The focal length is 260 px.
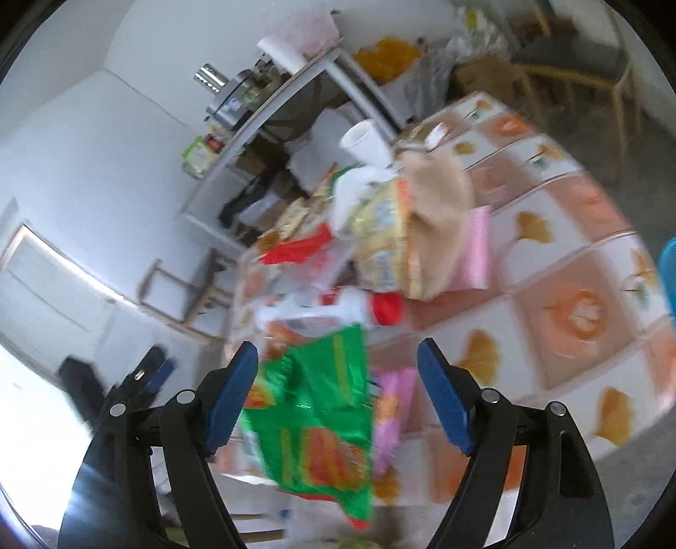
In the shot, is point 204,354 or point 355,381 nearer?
point 355,381

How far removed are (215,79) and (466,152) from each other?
1080mm

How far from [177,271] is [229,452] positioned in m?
1.693

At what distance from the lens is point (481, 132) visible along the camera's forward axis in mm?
318

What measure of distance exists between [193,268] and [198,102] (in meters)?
1.633

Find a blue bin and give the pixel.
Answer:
(668,275)

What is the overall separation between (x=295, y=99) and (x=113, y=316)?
207.9 cm

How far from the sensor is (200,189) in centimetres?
109.1

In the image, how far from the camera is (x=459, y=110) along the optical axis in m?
0.380

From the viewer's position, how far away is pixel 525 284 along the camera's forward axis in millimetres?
187

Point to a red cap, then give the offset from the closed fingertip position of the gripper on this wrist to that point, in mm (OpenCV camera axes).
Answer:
(387, 308), offset (49, -9, 115)

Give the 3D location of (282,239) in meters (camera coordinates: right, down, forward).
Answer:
(-0.120, -0.091, 0.579)

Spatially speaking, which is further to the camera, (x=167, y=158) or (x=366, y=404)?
(x=167, y=158)

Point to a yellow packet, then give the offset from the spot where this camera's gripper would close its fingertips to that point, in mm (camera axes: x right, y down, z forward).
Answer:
[389,241], offset (43, -68, 78)

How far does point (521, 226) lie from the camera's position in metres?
0.213

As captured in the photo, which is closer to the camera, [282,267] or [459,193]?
[459,193]

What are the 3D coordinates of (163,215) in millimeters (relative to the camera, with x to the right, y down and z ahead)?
(-1352, -508, 1688)

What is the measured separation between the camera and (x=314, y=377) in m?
0.217

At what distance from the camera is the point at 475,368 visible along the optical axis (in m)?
0.187

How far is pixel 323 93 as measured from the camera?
1490mm
